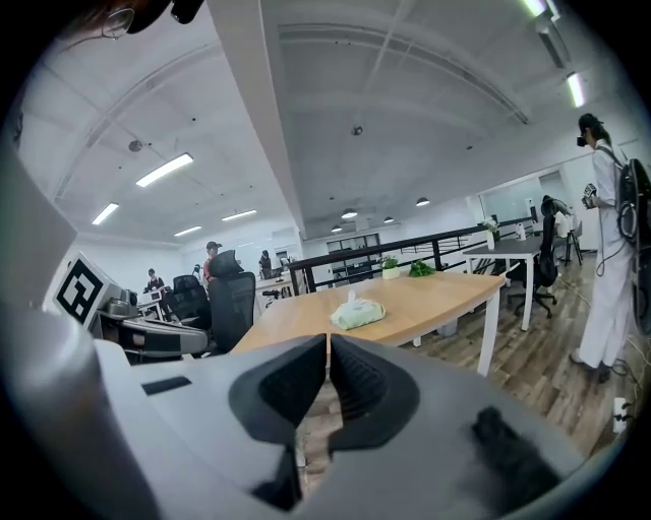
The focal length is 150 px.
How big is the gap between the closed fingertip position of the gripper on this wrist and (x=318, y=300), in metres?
0.86

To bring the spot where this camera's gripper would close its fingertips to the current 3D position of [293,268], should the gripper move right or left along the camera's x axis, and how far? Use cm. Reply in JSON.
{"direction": "left", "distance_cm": 30.1}

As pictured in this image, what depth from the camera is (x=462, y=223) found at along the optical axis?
4.39m

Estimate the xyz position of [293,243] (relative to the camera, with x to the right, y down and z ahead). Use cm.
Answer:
(-136.7, -63.4, 596.3)

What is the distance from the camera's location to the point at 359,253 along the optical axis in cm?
138.9

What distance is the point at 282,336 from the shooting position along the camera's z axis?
0.53 metres

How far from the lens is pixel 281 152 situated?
1.42m

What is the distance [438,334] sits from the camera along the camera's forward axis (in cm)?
129.8

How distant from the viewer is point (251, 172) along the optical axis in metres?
3.81

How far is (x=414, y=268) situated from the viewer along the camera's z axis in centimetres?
100.0

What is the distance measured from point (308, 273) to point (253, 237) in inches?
199.29

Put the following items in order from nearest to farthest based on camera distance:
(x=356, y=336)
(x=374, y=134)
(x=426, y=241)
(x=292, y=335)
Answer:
(x=356, y=336)
(x=292, y=335)
(x=426, y=241)
(x=374, y=134)

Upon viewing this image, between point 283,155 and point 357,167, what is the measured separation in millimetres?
3297

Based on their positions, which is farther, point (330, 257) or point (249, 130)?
point (249, 130)

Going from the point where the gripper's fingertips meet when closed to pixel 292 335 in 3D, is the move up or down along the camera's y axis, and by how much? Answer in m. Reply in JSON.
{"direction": "down", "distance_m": 0.230}

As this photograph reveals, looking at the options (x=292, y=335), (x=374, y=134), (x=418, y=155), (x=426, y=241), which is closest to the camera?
(x=292, y=335)

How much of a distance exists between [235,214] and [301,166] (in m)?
3.15

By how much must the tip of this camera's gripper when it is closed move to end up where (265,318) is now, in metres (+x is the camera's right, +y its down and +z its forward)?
(-0.328, 0.268, 0.660)

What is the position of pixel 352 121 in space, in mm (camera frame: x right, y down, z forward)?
(483, -2735, 2416)

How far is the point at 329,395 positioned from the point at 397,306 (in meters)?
0.98

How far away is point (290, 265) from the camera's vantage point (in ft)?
4.40

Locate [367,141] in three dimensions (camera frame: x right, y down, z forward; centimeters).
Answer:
(93.9, -279.1, 305.7)

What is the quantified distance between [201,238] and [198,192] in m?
2.02

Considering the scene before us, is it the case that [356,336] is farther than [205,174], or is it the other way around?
[205,174]

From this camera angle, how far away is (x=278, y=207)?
5454mm

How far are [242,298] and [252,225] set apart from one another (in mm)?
5273
